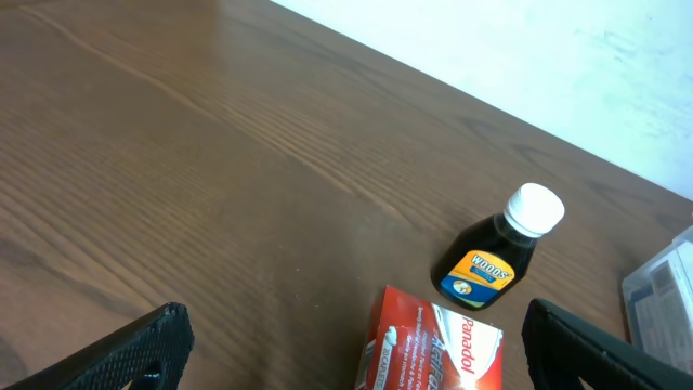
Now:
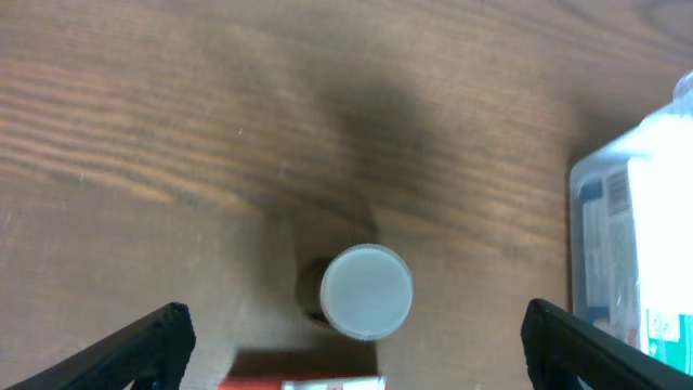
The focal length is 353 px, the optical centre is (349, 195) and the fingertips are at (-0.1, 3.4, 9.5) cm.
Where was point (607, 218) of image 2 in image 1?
[658, 298]
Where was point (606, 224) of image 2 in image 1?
[657, 303]
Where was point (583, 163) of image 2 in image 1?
[631, 276]
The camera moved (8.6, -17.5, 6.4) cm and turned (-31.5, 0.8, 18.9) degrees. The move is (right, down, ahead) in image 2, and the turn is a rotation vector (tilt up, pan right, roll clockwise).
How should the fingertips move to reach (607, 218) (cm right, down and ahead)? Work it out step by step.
Same point in image 1: (658, 298)
Lens distortion: small
Without the rotation = (658, 298) rotated by (31.5, -0.8, -18.9) degrees = (656, -12)
Shift in y = -12 - 218 = -230 px
Pixels from centre = -12 - 195 = -207 px
Depth = (focal length * move down - pixels from centre * move ahead) / shift = (353 * (-17.5) - (-207) * 6.4) / (-230) = (-6177.5 - (-1324.8)) / (-230) = -4852.7 / (-230) = 21.1 cm
Right of the camera ~ 15.7 cm
Down from the camera ~ 1.4 cm
From the fingertips = (right, down, depth) - fingertips = (15.7, 1.4, 21.1) - (-0.1, 3.4, 9.5) = (15.8, -2.0, 11.6) cm
Between the fingers? no
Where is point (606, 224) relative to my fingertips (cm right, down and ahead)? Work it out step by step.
Same point in image 1: (657, 303)
Lens distortion: small
Without the rotation = (657, 303) rotated by (31.5, -0.8, -18.9) degrees = (654, -5)
Shift in y = -5 - 224 = -229 px
Pixels from centre = -5 - 195 = -200 px
Depth = (focal length * move down - pixels from centre * move ahead) / shift = (353 * (-17.5) - (-200) * 6.4) / (-229) = (-6177.5 - (-1280)) / (-229) = -4897.5 / (-229) = 21.4 cm
Right of the camera ~ 15.8 cm
Down from the camera ~ 1.8 cm
From the fingertips = (right, down, depth) - fingertips = (15.8, 1.8, 21.4) - (-0.1, 3.4, 9.5) = (15.9, -1.6, 11.9) cm
Between the fingers? no
